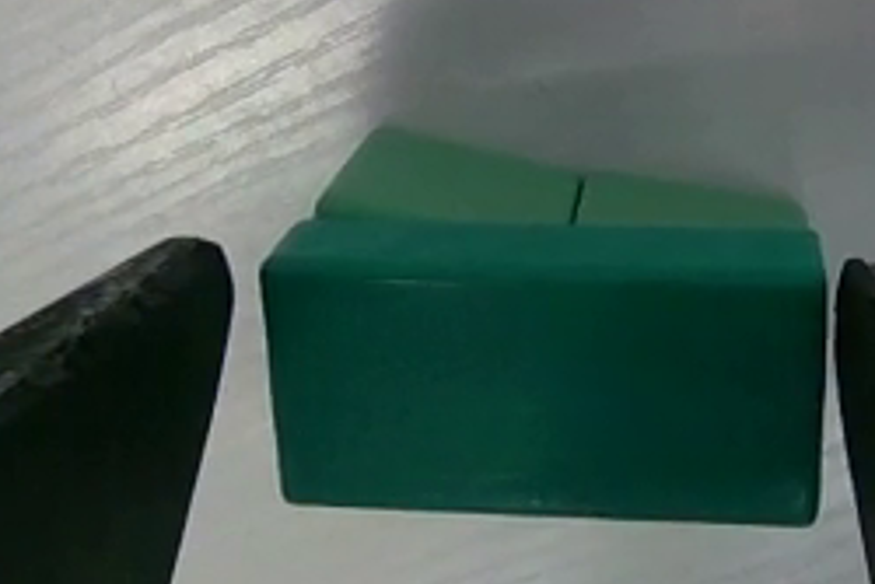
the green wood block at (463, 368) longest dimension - 5.7 cm
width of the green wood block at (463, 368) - 3.1 cm
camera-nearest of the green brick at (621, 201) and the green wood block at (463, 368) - the green wood block
